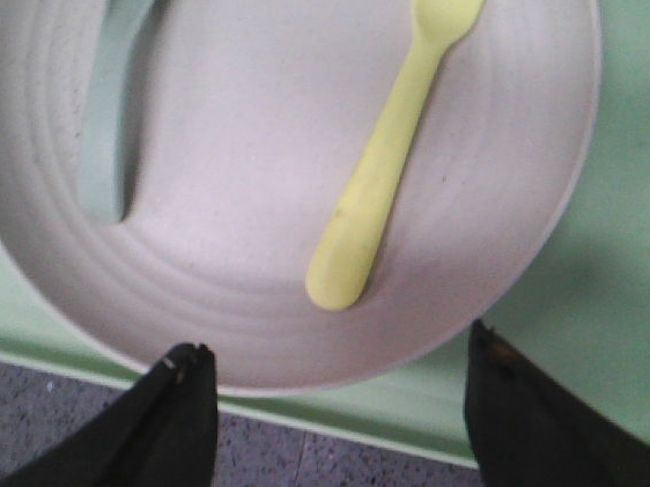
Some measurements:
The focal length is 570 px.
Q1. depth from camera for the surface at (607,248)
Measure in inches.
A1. 8.7 in or so.

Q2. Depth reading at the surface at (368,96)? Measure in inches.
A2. Roughly 8.8 in from the viewpoint.

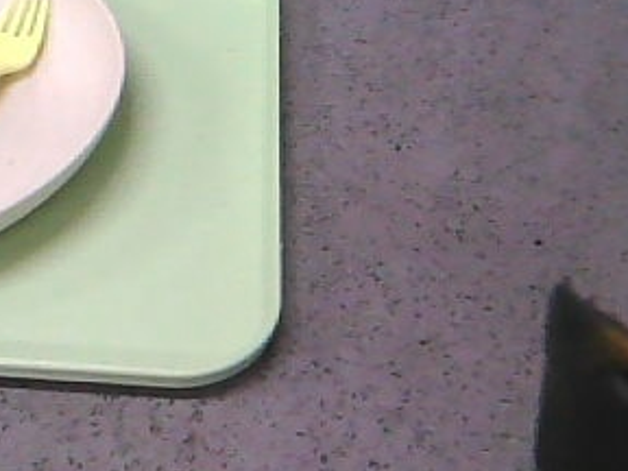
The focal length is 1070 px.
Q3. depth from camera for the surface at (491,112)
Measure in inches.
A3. 18.6 in or so.

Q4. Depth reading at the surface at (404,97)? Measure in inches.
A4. Roughly 18.6 in from the viewpoint.

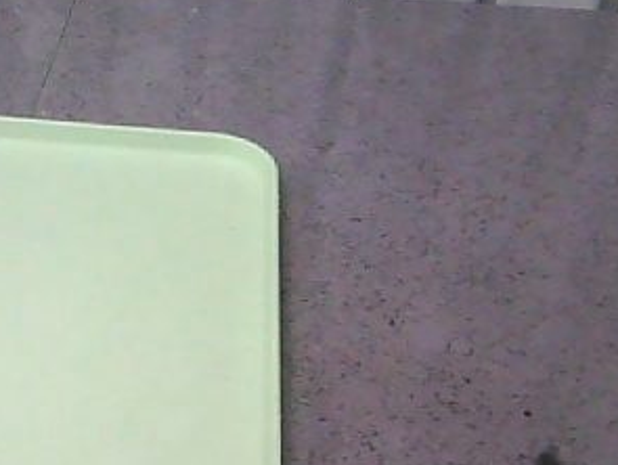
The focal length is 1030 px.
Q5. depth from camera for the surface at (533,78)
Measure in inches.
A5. 25.7 in or so.

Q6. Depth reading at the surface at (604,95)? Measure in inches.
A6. Roughly 25.3 in from the viewpoint.

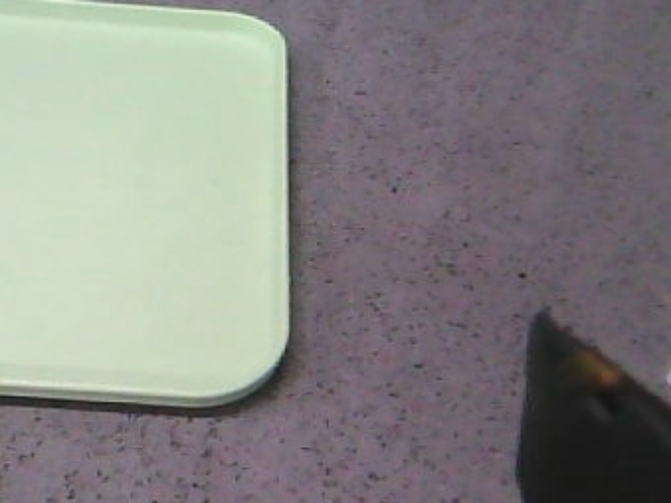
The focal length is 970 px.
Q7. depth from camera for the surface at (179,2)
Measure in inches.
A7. 21.6 in or so.

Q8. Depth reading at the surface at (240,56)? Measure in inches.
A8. Roughly 20.1 in from the viewpoint.

